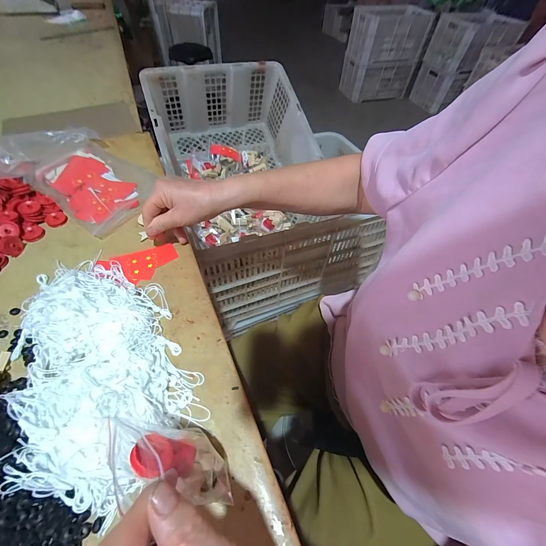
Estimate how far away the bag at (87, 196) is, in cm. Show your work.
Opposite edges: (61, 156), (137, 217)
True size ≈ 17.6 cm
Apparent size = √((137 − 61)² + (217 − 156)²) = 97 px
Focal length ≈ 260 px
Distance = focal length × true size / apparent size = 260 × 17.6 / 97 = 47.2 cm
